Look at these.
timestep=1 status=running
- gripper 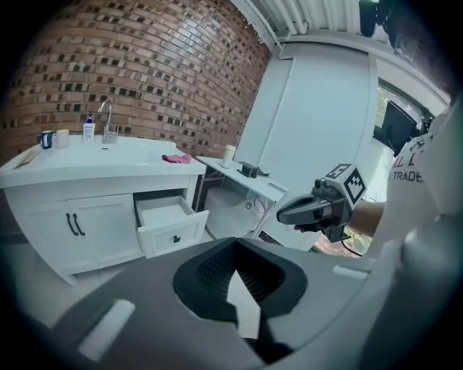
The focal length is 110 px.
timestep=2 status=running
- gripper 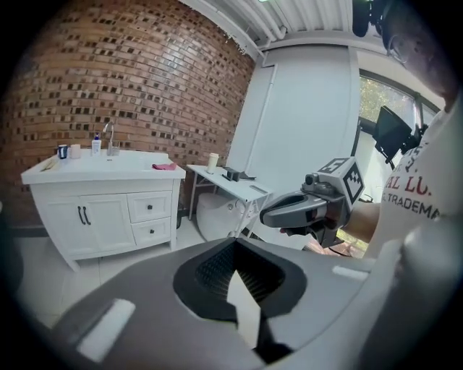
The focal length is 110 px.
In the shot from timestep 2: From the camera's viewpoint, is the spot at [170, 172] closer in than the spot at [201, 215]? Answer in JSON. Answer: {"estimate": true}
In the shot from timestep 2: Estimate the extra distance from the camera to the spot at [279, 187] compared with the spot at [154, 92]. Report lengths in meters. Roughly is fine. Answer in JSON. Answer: {"estimate_m": 0.58}
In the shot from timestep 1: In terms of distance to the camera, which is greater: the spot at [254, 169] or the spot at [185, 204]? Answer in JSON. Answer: {"estimate": "spot at [254, 169]"}
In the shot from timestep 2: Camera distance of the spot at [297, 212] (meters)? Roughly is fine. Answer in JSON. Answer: {"estimate_m": 0.15}
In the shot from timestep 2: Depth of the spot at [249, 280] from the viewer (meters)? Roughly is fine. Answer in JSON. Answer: {"estimate_m": 0.08}
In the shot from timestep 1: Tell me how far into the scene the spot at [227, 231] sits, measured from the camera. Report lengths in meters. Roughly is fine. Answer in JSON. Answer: {"estimate_m": 0.96}
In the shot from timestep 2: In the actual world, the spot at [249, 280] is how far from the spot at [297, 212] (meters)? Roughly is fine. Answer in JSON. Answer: {"estimate_m": 0.12}
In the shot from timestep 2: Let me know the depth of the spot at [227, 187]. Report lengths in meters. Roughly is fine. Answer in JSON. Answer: {"estimate_m": 0.86}
